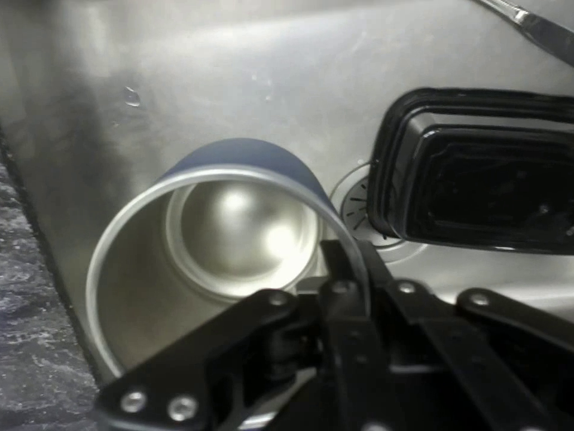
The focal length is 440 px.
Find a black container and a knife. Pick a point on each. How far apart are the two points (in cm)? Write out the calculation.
Black container: at (507, 179), depth: about 35.3 cm
Knife: at (564, 48), depth: about 35.6 cm
Offset in the image plane: about 11.6 cm
Depth offset = 35.6 - 35.3 = 0.3 cm
Straight-line distance = sqrt(offset in the image plane^2 + depth offset^2) = sqrt(11.6^2 + 0.3^2) = 11.6 cm
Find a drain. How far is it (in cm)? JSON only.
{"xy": [354, 209], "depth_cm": 43.1}
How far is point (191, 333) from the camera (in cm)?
10.6
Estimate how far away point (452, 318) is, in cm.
10.6
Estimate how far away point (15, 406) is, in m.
0.39
